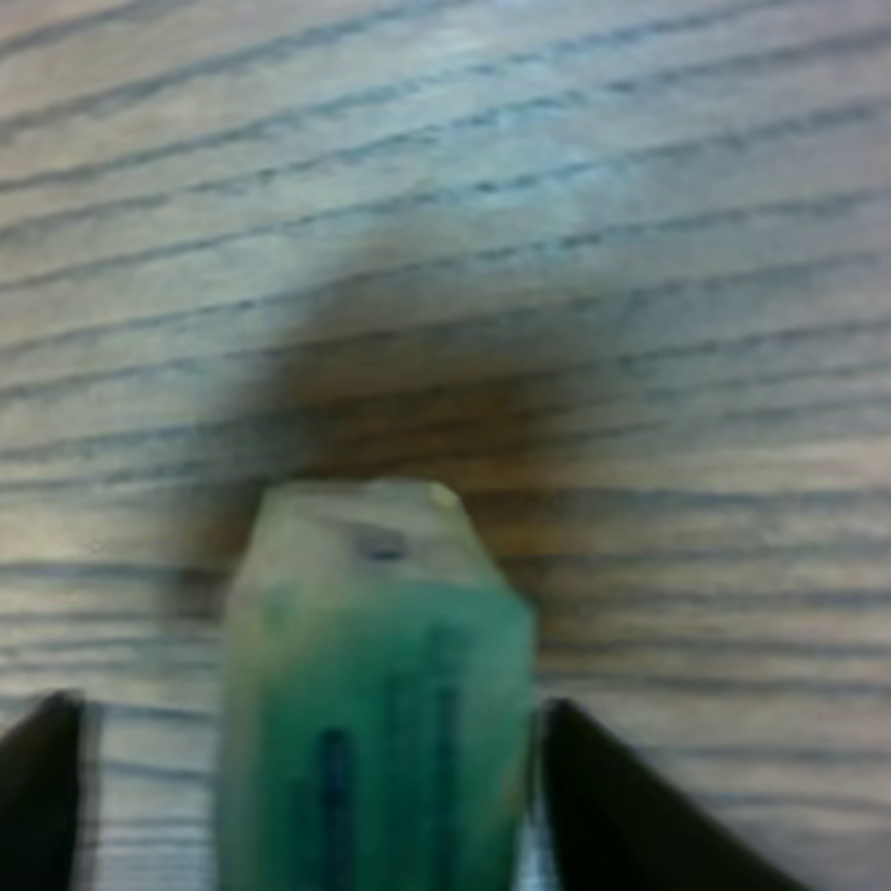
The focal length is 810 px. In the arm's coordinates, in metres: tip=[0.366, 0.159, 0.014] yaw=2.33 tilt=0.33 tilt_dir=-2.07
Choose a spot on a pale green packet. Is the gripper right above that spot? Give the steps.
Pale green packet: pixel (377, 617)
Spot straight below the gripper: (333, 736)
Gap right in the image ~ 0.006 m
Gap up in the image ~ 0.022 m
Image right, in the arm's axes = (cos(yaw), sin(yaw)) = (cos(2.33), sin(2.33)) = (-0.688, 0.725)
Image up, in the arm's axes = (-sin(yaw), cos(yaw)) = (-0.725, -0.688)
Move = gap right * image right + gap up * image up = 0.006 * (-0.688, 0.725) + 0.022 * (-0.725, -0.688) = (-0.020, -0.011) m
New position = tip + move = (0.366, 0.159) + (-0.020, -0.011) = (0.346, 0.148) m
Length of the move = sqrt((-0.020)**2 + (-0.011)**2) = 0.023 m
Lined up (within 0.02 m)? 0.023 >= 0.02, so no
